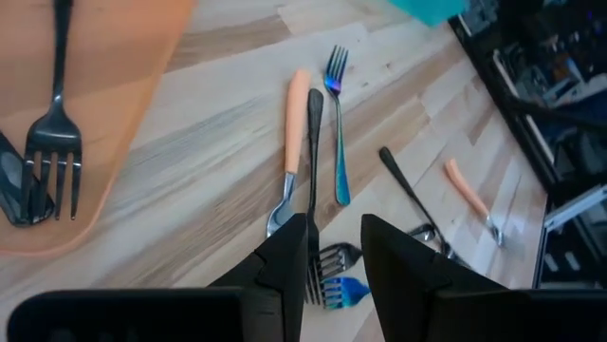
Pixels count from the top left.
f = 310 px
[request] Horizontal alignment with the slim iridescent blue metal fork @ [336, 66] requires moving which way, left or right?
[reply] Right
